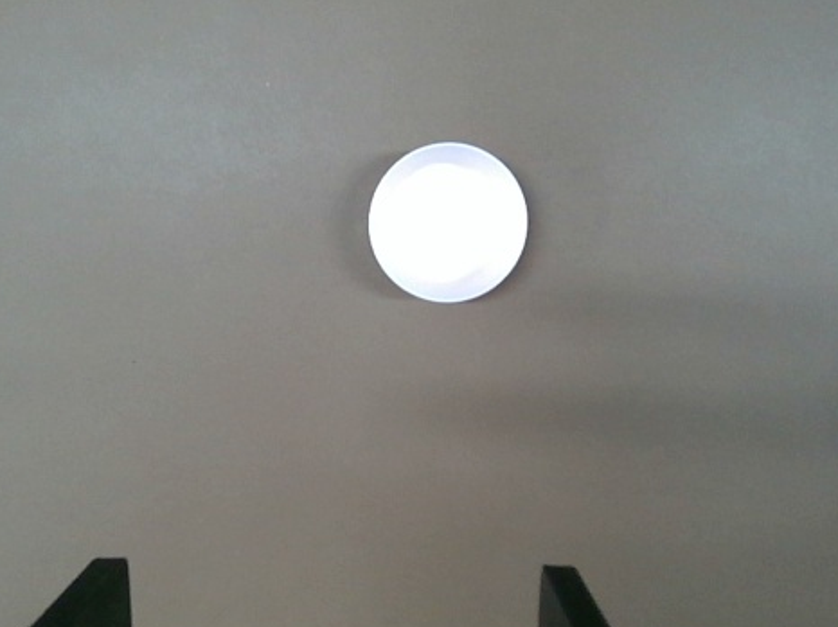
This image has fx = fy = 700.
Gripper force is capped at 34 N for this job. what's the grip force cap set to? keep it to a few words 34 N
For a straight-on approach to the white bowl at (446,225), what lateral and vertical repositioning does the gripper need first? 2.5 inches right, 4.7 inches up
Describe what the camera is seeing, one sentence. A round white object sits on a plain grey-brown surface, with two dark gripper tips visible at the bottom edge.
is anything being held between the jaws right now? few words No, nothing held
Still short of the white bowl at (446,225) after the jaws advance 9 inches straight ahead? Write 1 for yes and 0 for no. 1
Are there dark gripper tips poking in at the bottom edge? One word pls Yes
